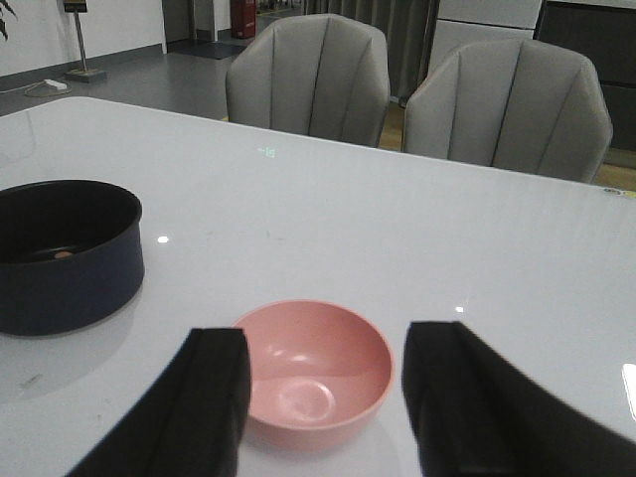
Question: Using depth, how far is pixel (383, 453) from pixel (264, 224)? Roughly is fine.
Answer: 36 centimetres

Question: Tell which is farther away: pixel (454, 103) or pixel (619, 223).
Answer: Pixel (454, 103)

Question: Does the gap between the lens and pixel (383, 453) exceed 60 centimetres?
Answer: No

Question: Camera-to-pixel (583, 233) range? Roughly is fine.
Answer: 70 centimetres

Question: What is the distance between the camera and pixel (264, 224)? Roughly is fine.
Answer: 67 centimetres

Question: Which is further off, pixel (267, 329) or pixel (523, 412)?
Answer: Pixel (267, 329)

Question: Based on this photo, what's the distance between pixel (583, 233) and pixel (267, 329)? Roughly is fine.
Answer: 51 centimetres

Question: Give me the direct distance from pixel (454, 103) to pixel (619, 223). Roughly is fine.
Answer: 61 centimetres

